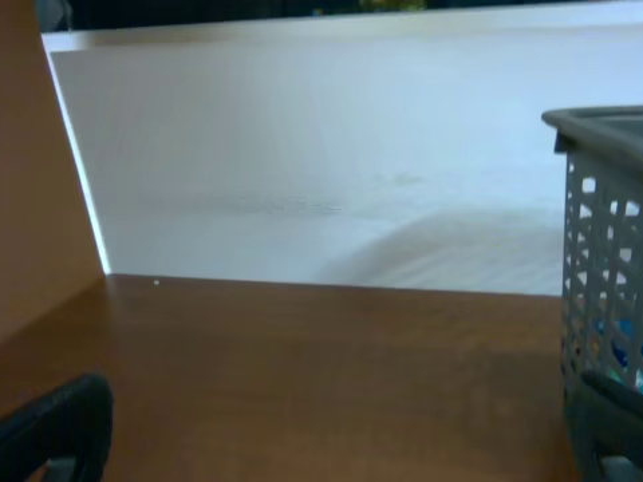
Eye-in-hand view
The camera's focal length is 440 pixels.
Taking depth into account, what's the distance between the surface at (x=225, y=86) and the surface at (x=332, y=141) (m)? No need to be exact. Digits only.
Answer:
0.17
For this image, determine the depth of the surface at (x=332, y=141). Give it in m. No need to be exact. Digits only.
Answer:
0.62
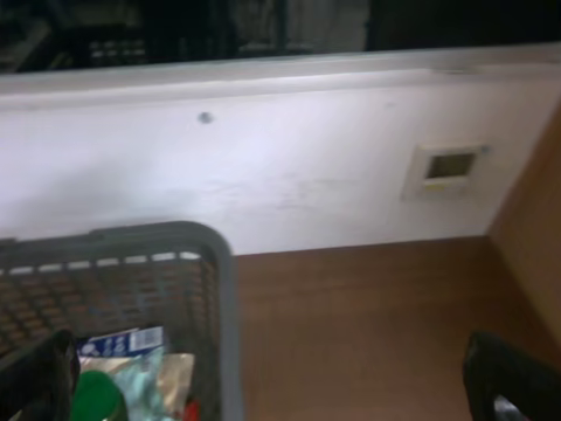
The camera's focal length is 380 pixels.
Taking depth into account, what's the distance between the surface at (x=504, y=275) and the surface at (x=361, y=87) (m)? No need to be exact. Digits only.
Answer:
0.50
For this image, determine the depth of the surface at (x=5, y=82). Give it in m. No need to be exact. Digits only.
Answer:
0.51
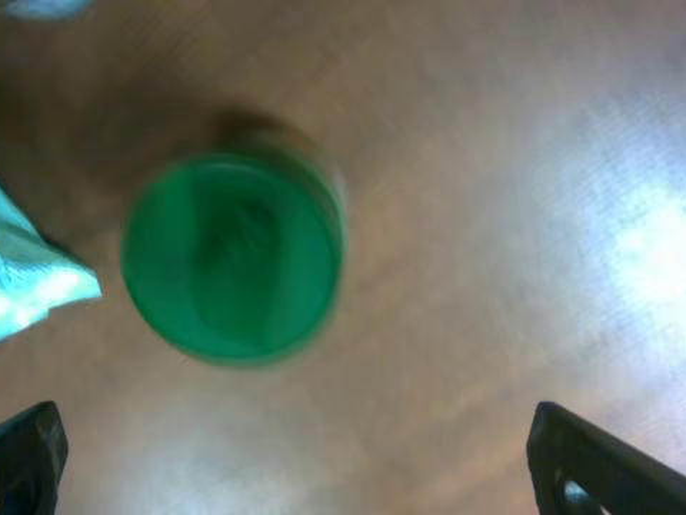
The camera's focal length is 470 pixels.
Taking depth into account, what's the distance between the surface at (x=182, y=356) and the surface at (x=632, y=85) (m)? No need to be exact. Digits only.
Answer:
0.24
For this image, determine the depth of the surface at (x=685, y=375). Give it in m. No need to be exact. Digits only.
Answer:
0.24
